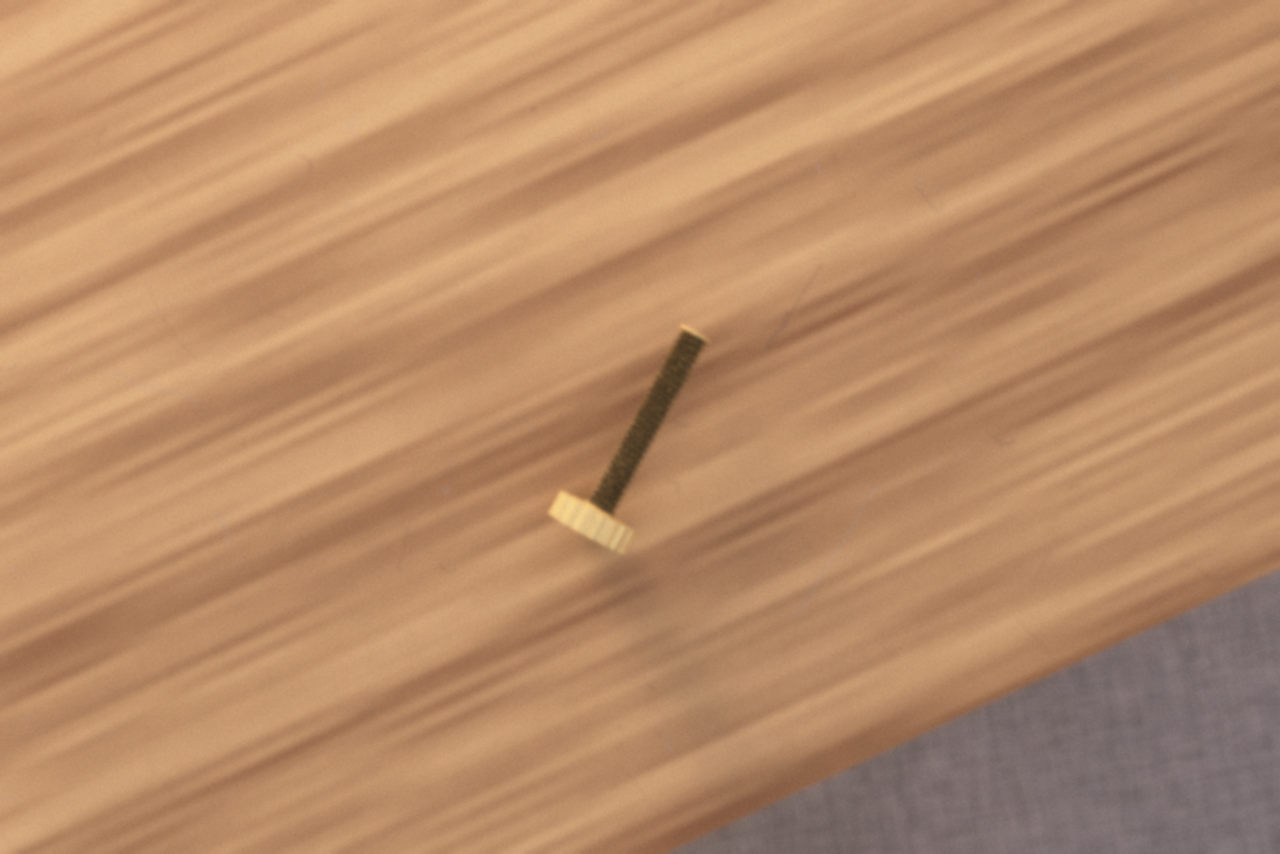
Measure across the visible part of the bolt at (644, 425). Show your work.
True span ≈ 3.2 cm
Edges: (585, 535), (696, 332)
Span in pixels = √((696 - 585)² + (535 - 332)²) = 231 px
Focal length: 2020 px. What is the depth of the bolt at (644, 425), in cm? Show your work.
Depth = focal length × true span / span in pixels = 2020 × 3.2 / 231 = 28.0 cm
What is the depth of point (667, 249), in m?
0.284
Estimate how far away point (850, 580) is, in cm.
28.3
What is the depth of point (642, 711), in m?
0.283
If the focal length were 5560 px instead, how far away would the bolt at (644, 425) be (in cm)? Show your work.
Depth = focal length × true span / span in pixels = 5560 × 3.2 / 231 = 77.0 cm
